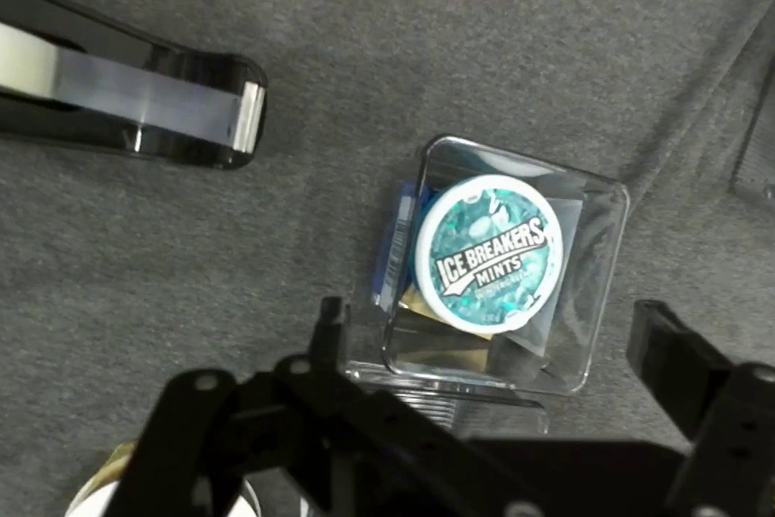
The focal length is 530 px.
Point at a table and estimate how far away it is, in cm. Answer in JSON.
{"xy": [153, 238], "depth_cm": 25.9}
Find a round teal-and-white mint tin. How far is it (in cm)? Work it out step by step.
Pixel: (489, 254)
Edge pixels: (469, 332), (508, 176)
Size in the image = sqrt((508 - 469)^2 + (332 - 176)^2) = 161 px
True size ≈ 7.4 cm
Distance = focal length * true size / size in the image = 530 * 7.4 / 161 = 24.4 cm
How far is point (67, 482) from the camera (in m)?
0.26
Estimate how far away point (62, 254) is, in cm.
24.9
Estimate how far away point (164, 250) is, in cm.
26.1
